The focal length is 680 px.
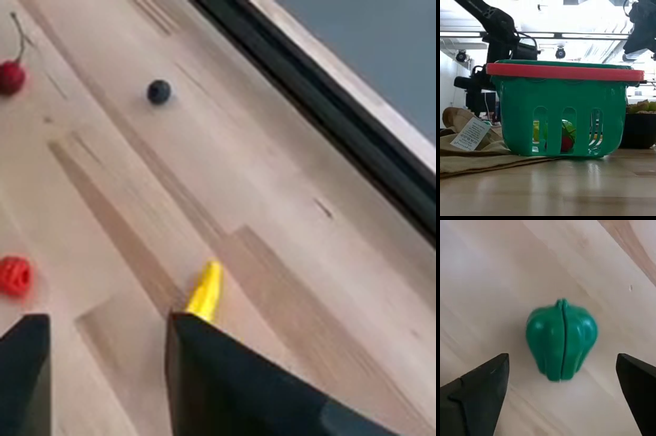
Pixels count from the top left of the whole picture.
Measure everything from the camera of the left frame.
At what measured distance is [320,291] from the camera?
0.383 meters

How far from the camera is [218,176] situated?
41.6 cm

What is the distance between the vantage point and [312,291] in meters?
0.383

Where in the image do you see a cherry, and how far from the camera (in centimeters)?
[9,76], 43.6 centimeters

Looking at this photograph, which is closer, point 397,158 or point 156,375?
point 156,375

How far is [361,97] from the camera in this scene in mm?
440

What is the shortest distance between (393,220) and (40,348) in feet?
1.103

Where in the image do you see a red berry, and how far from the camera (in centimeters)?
(9,274), 36.3 centimeters

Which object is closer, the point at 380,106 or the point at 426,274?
the point at 426,274

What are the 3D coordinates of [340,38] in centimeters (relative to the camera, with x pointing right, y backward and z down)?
(26.1, -163.9, -40.0)

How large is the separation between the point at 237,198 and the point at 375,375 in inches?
4.70

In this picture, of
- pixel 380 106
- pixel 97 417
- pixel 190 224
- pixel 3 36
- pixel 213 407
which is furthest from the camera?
pixel 3 36

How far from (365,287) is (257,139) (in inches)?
4.21

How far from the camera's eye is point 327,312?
37.7 centimetres

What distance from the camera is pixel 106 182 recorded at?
0.412 m

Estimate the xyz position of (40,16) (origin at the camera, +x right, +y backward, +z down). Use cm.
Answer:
(-12.6, -47.7, -14.6)

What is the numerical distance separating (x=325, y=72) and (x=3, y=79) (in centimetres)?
20.3

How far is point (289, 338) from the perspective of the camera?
370mm

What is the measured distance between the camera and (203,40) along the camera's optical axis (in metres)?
0.464
